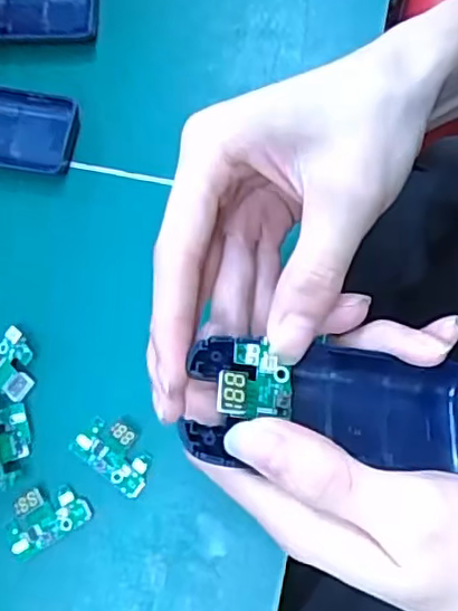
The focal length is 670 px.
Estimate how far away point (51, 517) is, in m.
0.313
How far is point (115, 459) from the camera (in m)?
0.315
